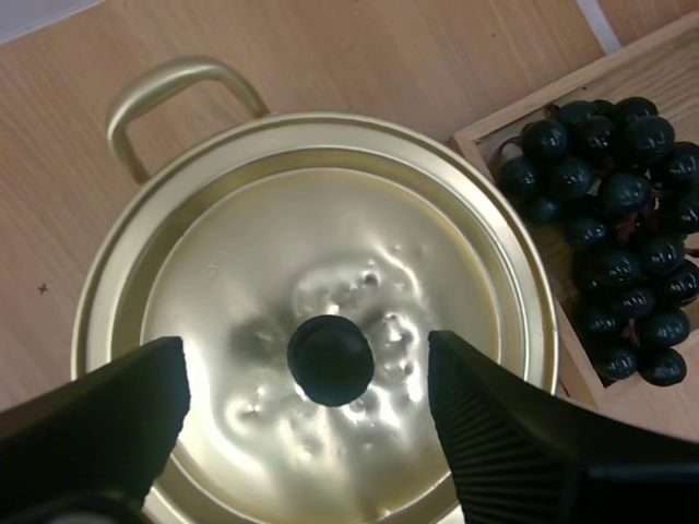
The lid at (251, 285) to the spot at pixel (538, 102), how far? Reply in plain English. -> I'd say 17.7 centimetres.
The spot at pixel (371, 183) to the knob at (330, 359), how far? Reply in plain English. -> I'd say 6.9 centimetres.
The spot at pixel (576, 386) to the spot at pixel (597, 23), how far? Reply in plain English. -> I'd say 21.7 centimetres.
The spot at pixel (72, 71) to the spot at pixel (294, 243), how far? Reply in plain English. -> I'd say 16.4 centimetres.
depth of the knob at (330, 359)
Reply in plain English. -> Somewhere near 12.5 centimetres.
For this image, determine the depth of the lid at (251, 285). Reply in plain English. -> I'd say 15.1 centimetres.
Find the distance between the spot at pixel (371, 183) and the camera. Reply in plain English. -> Estimated at 16.0 centimetres.
